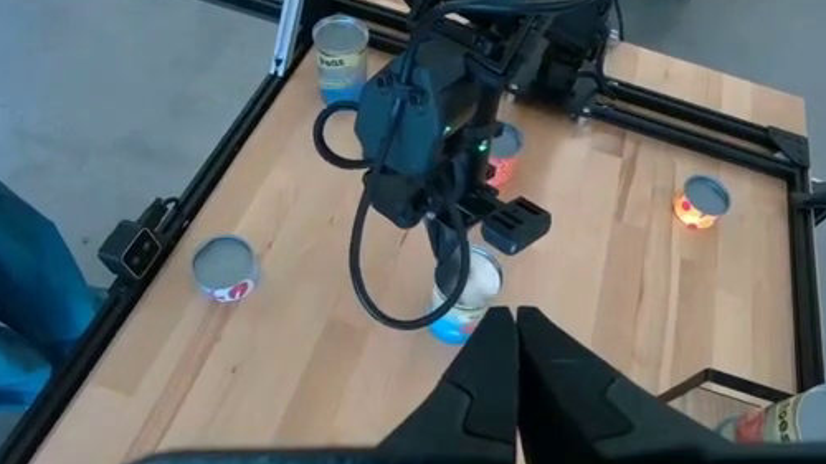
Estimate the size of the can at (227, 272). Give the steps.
True size ≈ 7.1 cm
Endpoints: (210, 238), (240, 297)
Apparent size = √((240 - 210)² + (297 - 238)²) = 66 px
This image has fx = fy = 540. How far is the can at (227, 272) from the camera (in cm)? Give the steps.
Depth = focal length · true size / apparent size = 540 · 7.1 / 66 = 58.1 cm
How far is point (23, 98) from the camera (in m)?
1.655
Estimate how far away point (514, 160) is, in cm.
66.4
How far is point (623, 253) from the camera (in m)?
0.669
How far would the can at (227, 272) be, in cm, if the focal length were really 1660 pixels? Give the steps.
Depth = focal length · true size / apparent size = 1660 · 7.1 / 66 = 178.6 cm
